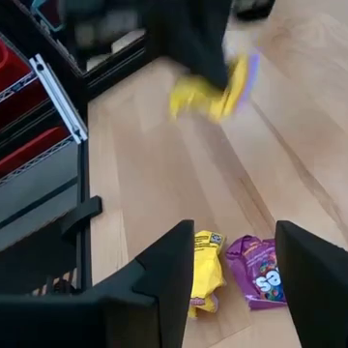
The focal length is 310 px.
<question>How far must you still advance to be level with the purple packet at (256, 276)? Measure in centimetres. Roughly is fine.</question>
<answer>9 cm.</answer>
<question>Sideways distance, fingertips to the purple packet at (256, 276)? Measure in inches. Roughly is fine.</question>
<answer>Right: 1 in.</answer>
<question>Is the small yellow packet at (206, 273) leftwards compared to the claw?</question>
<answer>Yes.</answer>
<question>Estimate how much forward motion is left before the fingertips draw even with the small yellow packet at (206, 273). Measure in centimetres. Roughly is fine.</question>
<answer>9 cm.</answer>
